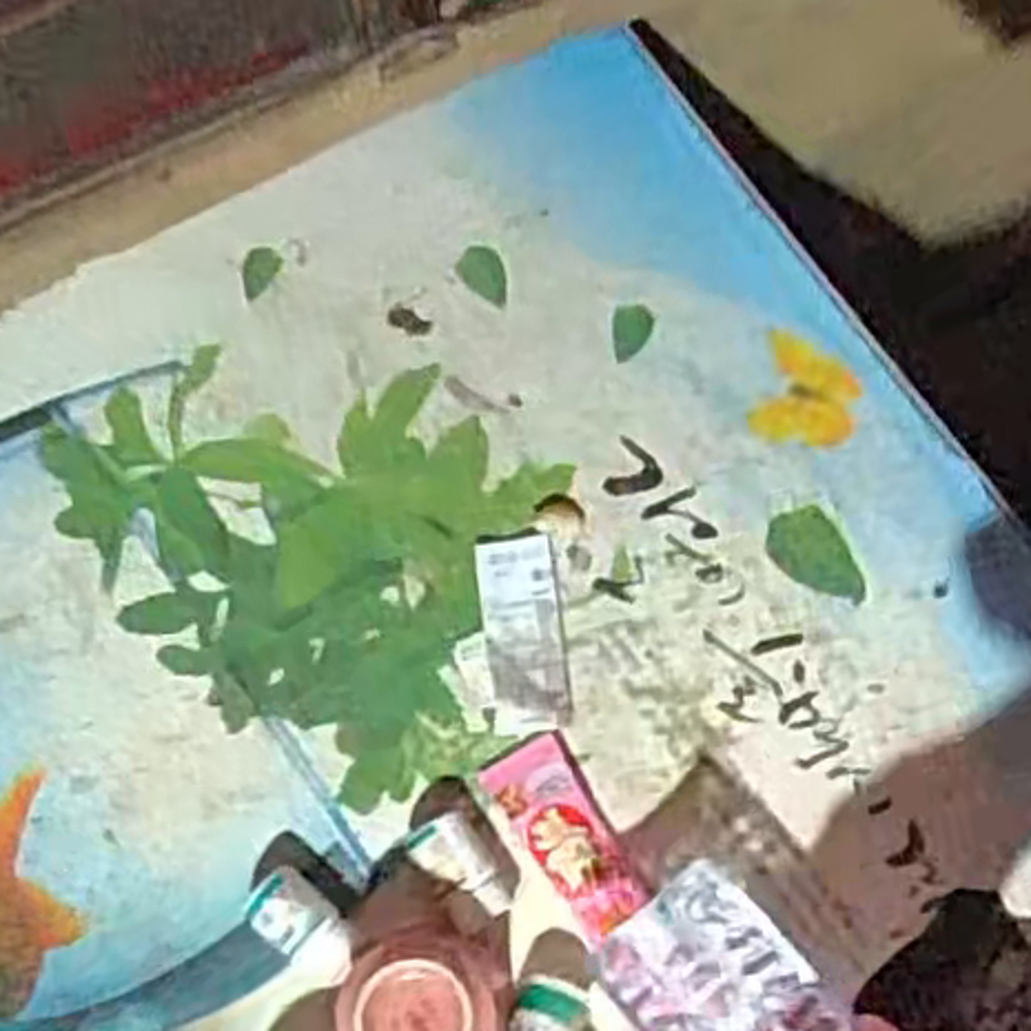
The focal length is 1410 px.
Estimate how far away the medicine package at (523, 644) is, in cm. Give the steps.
Edges: (514, 537), (535, 733)
Actual span ≈ 8.2 cm
Span in pixels = √((535 - 514)² + (733 - 537)²) = 197 px
Depth = focal length · actual span / span in pixels = 1410 · 8.2 / 197 = 58.7 cm
